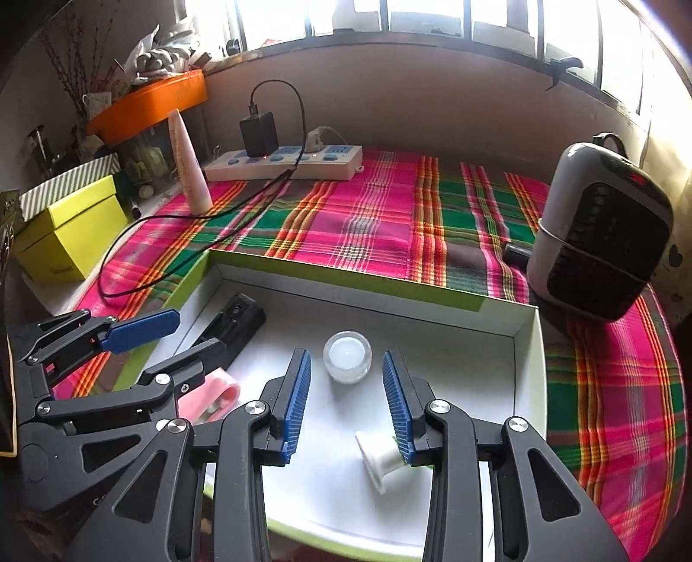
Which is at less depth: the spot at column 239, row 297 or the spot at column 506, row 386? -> spot at column 506, row 386
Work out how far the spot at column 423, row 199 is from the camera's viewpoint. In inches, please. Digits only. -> 11.2
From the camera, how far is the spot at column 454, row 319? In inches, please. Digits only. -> 6.4
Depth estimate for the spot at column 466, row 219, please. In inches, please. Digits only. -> 10.2
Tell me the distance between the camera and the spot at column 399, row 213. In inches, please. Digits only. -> 10.6
